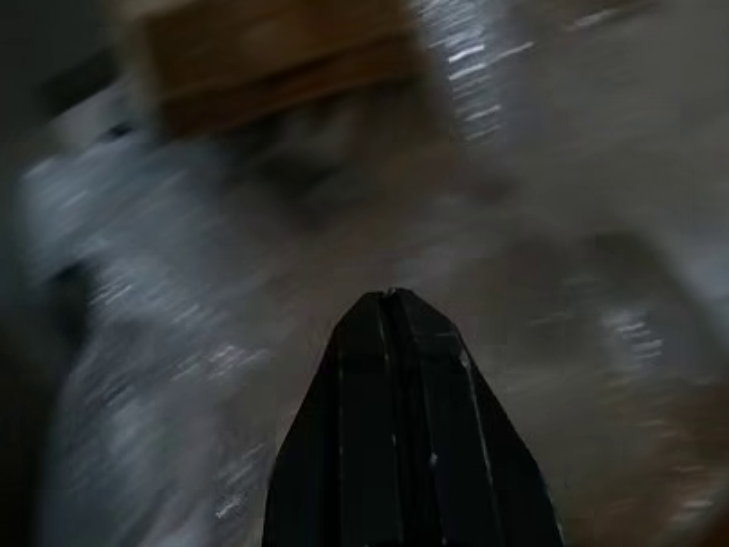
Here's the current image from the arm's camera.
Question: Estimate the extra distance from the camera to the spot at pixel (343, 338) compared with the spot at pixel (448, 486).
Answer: 2.0 cm

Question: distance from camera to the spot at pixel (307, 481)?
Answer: 8.0 cm

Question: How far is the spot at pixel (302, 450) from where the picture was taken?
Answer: 8.5 cm

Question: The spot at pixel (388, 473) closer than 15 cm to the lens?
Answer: yes

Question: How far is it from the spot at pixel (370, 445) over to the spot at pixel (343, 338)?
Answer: 1.9 cm

